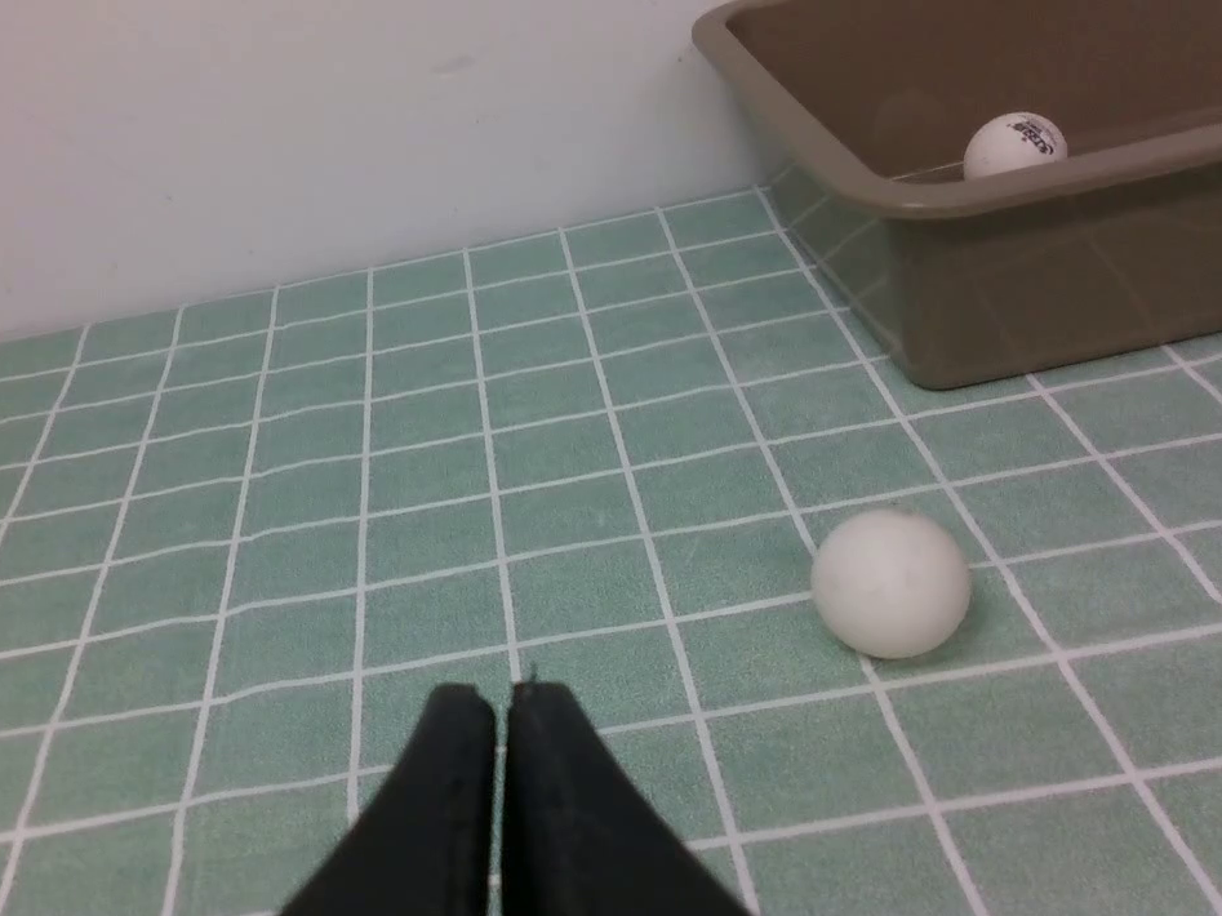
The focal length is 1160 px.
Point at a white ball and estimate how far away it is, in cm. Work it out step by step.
Location: (889, 565)
Opposite edges: (824, 622), (957, 544)
Apparent span = √((957 − 824)² + (622 − 544)²) = 154 px
Actual span ≈ 4.0 cm
Depth = focal length × actual span / apparent span = 1160 × 4.0 / 154 = 30.1 cm
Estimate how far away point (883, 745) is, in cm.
29.4
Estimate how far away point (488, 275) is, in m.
0.530
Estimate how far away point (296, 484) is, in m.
0.430
